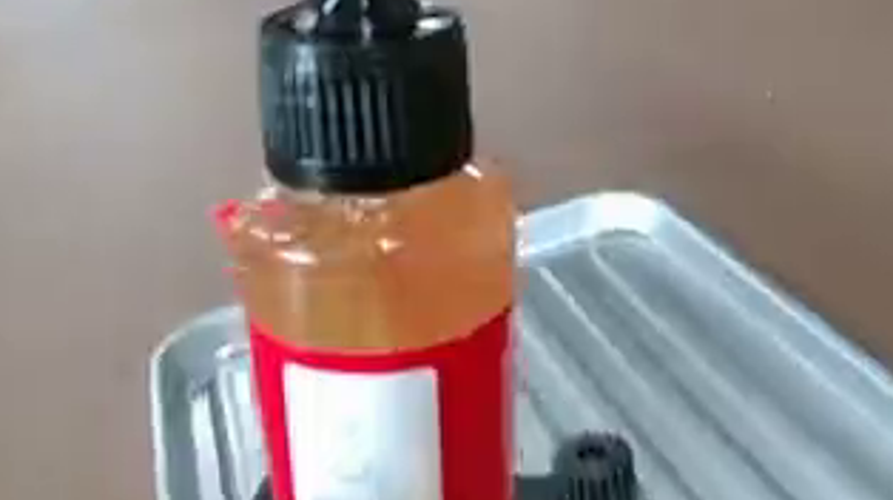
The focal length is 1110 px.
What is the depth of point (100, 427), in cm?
37.8
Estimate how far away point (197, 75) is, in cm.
77.7
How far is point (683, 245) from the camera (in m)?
0.397
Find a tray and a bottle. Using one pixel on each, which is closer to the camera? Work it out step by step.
Tray: at (809, 492), depth: about 27.7 cm
Bottle: at (373, 257), depth: about 10.7 cm
Comparison: 10.7 < 27.7
Answer: bottle
